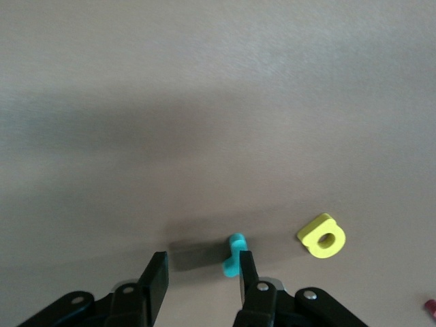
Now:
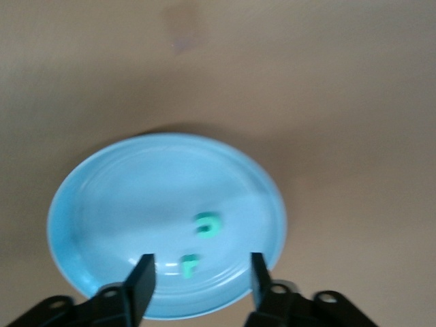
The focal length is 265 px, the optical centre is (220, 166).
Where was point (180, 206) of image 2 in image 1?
out of view
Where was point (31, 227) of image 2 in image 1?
out of view
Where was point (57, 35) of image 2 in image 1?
out of view
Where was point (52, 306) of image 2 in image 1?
on the gripper
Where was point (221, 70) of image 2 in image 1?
out of view
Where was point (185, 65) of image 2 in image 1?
out of view
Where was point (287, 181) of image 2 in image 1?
out of view
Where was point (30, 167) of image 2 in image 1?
out of view
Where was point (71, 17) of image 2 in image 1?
out of view
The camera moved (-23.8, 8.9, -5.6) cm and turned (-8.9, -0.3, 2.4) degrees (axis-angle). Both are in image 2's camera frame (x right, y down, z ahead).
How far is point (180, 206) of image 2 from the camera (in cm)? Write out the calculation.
Match in image 1: out of view, so can't triangulate
Depth by eye ≈ 23.4 cm
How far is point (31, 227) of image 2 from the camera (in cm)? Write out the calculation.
Match in image 1: out of view, so can't triangulate
Depth by eye ≈ 23.2 cm
